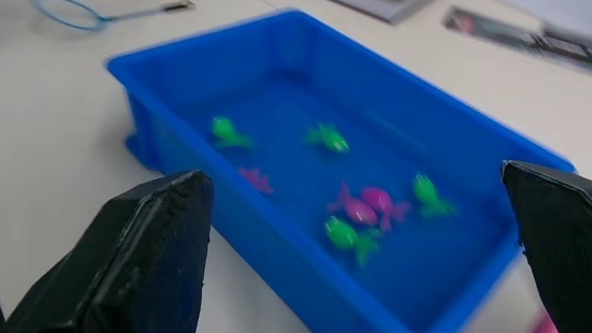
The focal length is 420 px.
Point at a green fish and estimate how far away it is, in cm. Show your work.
Position in the image: (343, 235)
Endpoints: (328, 235), (376, 250)
Size in the image = sqrt((376 - 328)^2 + (250 - 235)^2) = 50 px
True size: about 3.3 cm
Distance from the camera = focal length * true size / size in the image = 420 * 3.3 / 50 = 27.7 cm
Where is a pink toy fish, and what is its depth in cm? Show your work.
Position in the image: (379, 200)
Endpoints: (365, 201), (402, 220)
Size in the image = sqrt((402 - 365)^2 + (220 - 201)^2) = 42 px
True size: about 2.9 cm
Distance from the camera = focal length * true size / size in the image = 420 * 2.9 / 42 = 29.0 cm
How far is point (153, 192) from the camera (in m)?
0.07
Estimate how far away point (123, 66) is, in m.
0.29
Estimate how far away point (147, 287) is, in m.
0.06
